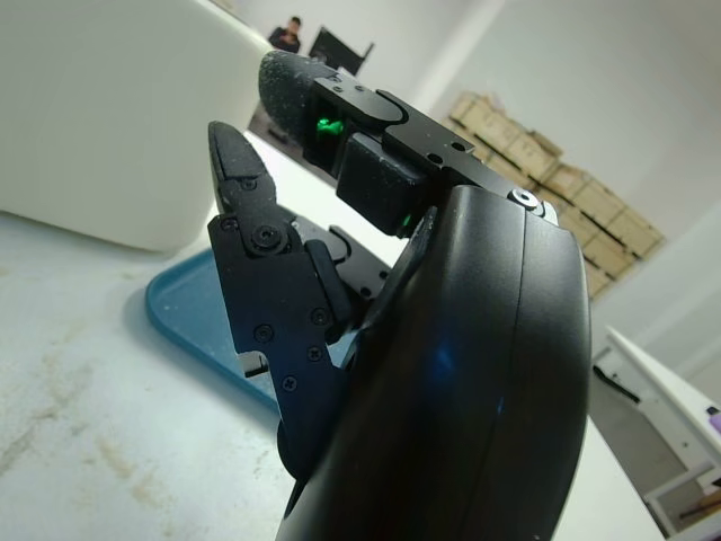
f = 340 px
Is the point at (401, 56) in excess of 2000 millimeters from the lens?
yes

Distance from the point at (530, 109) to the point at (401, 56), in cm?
133.9

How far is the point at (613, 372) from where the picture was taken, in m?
3.479

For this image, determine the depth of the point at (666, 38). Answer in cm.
275.8

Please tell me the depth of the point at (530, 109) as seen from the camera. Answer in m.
3.203

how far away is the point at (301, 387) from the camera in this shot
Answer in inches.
2.7

